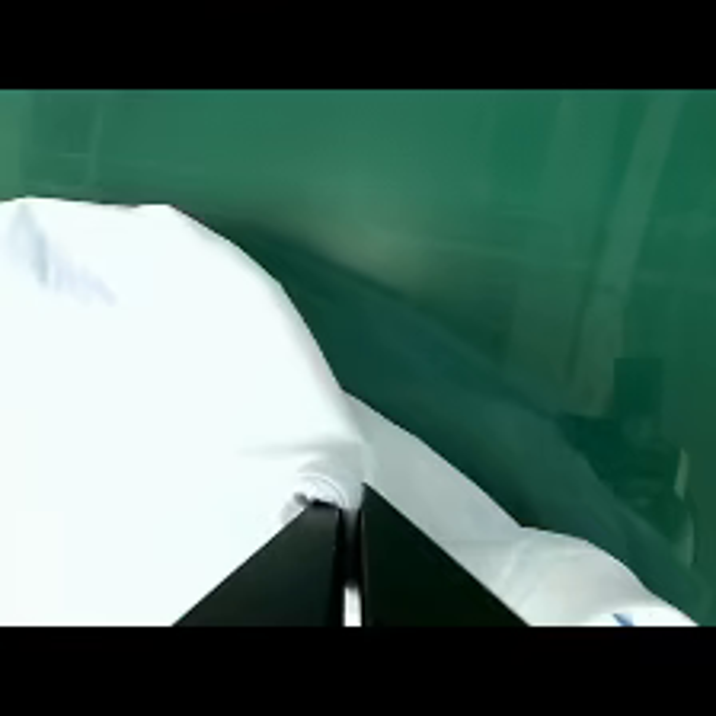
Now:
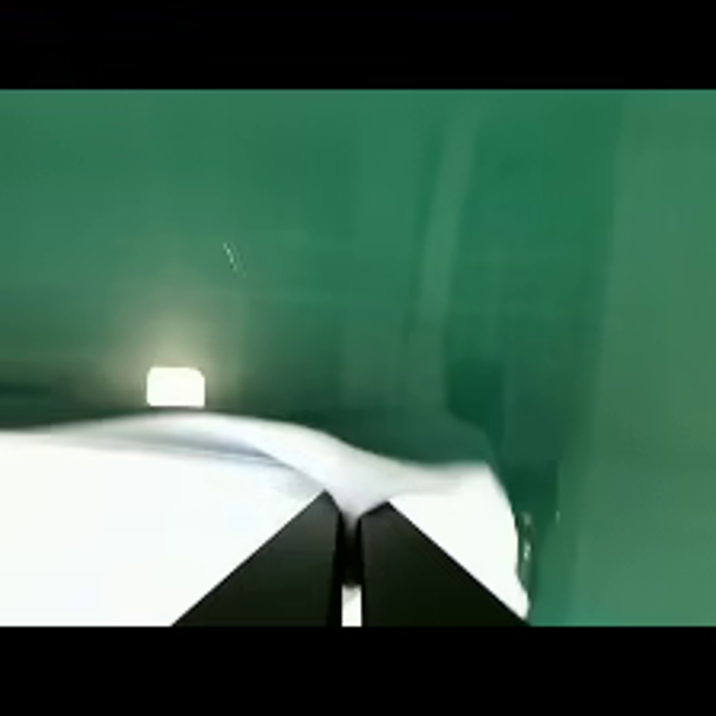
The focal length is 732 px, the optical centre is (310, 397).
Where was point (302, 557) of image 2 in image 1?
on the gripper
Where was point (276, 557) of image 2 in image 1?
on the gripper
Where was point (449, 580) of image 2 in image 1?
on the gripper
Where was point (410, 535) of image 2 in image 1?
on the gripper
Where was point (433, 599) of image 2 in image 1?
on the gripper
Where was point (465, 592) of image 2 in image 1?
on the gripper
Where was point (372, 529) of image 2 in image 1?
on the gripper
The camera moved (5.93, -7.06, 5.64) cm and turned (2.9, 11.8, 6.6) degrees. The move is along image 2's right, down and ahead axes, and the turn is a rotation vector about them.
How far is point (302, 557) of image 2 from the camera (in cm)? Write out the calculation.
In image 1: it moves with the camera, so can't triangulate
Depth ≈ 12.6 cm
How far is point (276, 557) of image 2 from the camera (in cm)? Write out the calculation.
In image 1: it moves with the camera, so can't triangulate
Depth ≈ 12.6 cm
